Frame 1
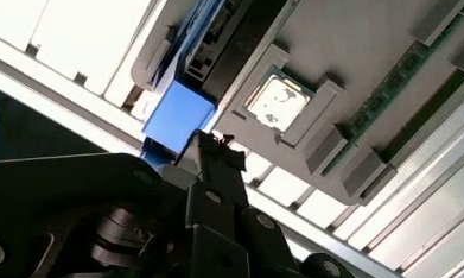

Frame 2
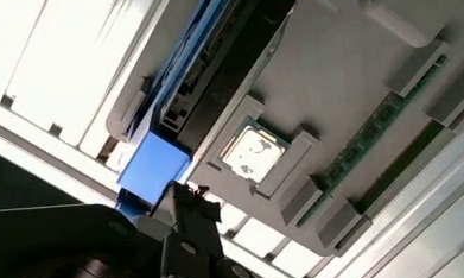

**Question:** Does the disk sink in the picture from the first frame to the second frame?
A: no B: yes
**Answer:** B

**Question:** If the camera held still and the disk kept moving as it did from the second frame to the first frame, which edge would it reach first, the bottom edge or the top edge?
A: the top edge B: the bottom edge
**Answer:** A

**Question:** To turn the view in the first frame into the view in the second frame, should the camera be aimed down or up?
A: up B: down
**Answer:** A

